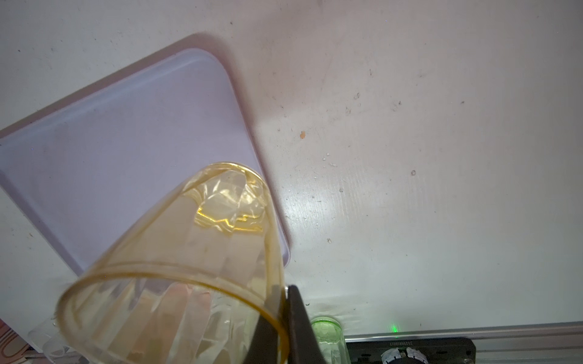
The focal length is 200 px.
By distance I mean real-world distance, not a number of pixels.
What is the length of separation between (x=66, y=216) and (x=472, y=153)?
54.2 cm

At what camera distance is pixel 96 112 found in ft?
0.793

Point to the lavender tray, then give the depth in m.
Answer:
(110,141), 0.254 m

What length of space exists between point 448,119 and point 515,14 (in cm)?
8.1

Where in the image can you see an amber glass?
(189, 252)

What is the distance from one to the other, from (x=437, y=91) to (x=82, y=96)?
1.248 ft

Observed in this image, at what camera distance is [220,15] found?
190 millimetres

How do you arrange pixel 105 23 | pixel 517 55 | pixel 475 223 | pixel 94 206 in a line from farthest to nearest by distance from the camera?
pixel 94 206
pixel 475 223
pixel 105 23
pixel 517 55

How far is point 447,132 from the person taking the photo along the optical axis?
0.664ft

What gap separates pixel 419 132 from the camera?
206 millimetres

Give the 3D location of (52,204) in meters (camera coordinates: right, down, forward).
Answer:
(-0.344, 0.033, 0.309)

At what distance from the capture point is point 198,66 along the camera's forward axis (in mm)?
207

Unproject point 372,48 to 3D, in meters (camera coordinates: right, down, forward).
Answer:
(0.083, -0.112, 0.184)

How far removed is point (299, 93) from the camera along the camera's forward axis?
0.207 meters

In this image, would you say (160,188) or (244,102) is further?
(160,188)

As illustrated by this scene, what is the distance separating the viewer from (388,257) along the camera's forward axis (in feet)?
0.878

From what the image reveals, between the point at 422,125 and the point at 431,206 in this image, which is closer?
the point at 422,125

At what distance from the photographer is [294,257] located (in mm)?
288

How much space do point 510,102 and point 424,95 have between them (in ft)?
0.245
